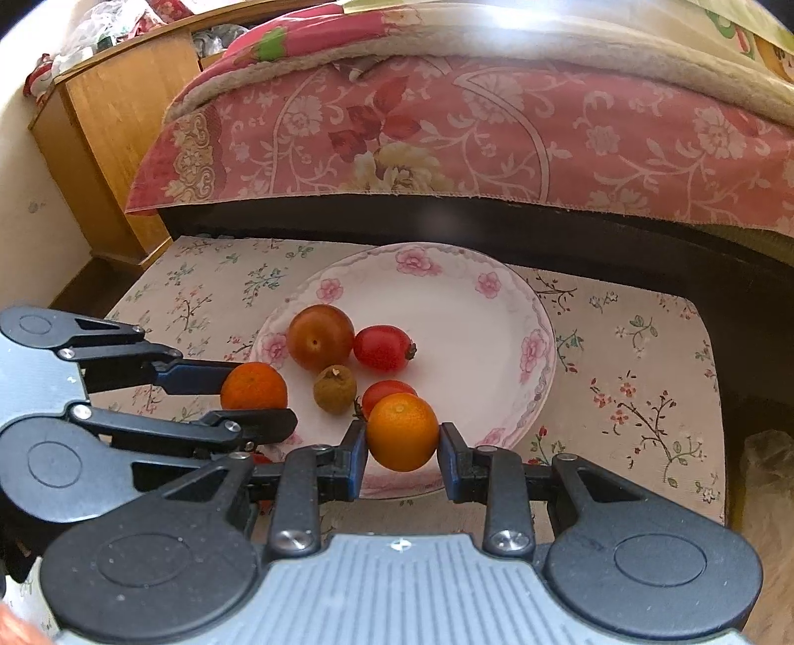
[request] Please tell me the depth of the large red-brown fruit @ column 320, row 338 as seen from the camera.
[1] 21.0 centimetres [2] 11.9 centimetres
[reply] [1]
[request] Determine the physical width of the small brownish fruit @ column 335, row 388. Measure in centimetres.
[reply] 2.5 centimetres
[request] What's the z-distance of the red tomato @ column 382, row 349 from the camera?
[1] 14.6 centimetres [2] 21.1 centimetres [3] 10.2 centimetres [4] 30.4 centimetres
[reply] [2]
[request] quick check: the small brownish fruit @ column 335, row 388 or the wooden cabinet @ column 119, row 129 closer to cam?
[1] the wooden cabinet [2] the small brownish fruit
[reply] [2]
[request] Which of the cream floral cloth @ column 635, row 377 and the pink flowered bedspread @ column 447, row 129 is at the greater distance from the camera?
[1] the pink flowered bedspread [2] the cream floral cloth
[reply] [1]
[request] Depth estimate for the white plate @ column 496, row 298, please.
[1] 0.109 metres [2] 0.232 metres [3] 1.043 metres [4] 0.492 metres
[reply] [2]
